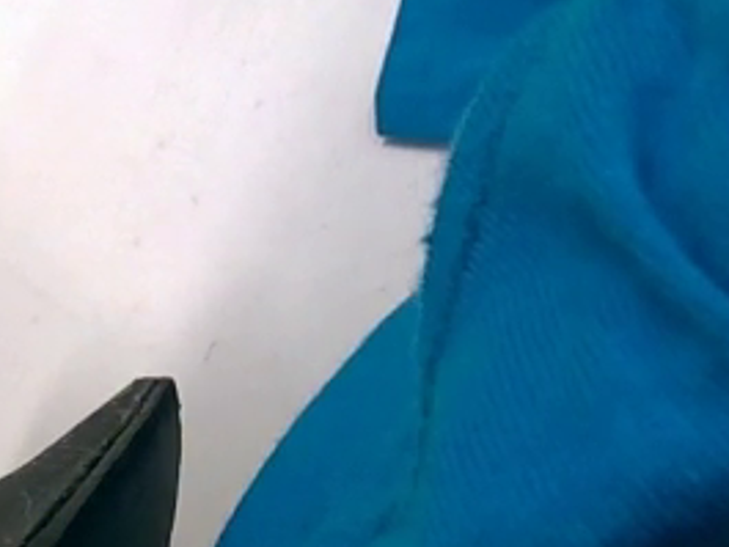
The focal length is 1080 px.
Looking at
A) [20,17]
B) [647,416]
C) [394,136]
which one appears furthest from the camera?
[20,17]

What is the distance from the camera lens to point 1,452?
1.616ft

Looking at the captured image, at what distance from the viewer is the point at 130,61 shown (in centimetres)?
50.5

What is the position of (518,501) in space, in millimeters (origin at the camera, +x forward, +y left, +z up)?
(91, -13, -19)

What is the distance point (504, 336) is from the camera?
9.8cm

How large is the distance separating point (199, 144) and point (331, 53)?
72 millimetres

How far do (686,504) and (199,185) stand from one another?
0.402 meters

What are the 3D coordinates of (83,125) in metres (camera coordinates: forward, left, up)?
(0.510, 0.133, 0.070)

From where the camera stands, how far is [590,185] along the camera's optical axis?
10.1cm

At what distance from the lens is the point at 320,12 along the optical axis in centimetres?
46.5

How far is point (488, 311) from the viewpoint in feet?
0.327

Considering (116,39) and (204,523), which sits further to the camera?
(116,39)

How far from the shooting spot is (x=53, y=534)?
0.303 feet

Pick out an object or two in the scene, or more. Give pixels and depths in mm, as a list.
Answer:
- cloth (661, 265): 98 mm

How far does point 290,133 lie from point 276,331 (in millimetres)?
85

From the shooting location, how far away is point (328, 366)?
0.429 meters

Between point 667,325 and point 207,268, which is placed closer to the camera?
point 667,325
